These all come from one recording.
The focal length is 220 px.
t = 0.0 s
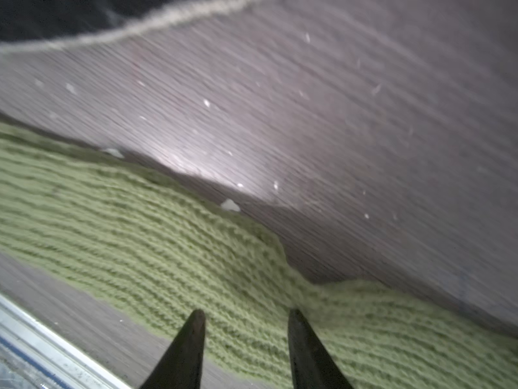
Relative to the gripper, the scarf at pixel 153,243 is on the left.
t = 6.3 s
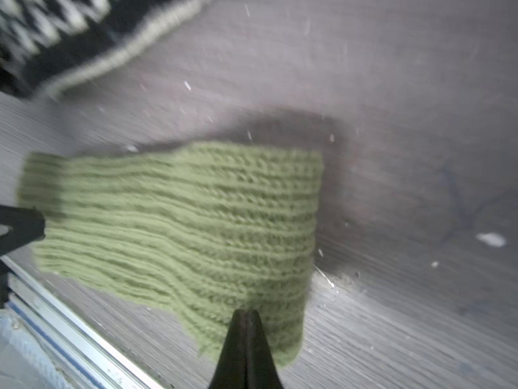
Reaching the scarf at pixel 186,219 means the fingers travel 3.5 cm to the left, 2.8 cm up and 3.2 cm forward.
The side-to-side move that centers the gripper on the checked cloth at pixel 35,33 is 13.3 cm to the left.
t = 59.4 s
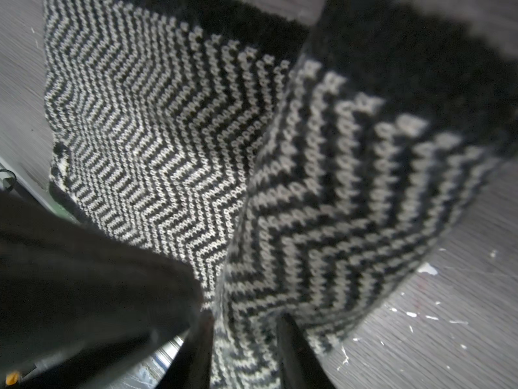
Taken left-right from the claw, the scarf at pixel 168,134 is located 5.9 cm to the left.
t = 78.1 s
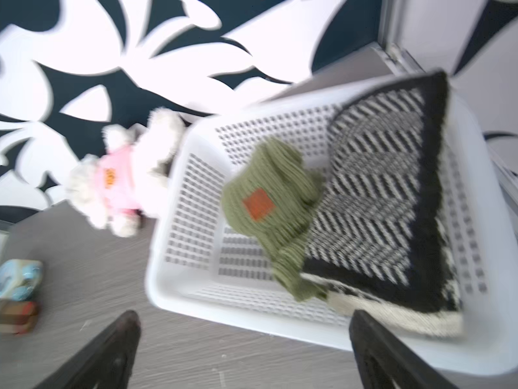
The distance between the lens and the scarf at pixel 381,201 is 20.9 cm.
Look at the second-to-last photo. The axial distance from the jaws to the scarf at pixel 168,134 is 8.6 cm.
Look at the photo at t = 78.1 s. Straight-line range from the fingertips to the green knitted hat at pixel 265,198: 20.5 cm.
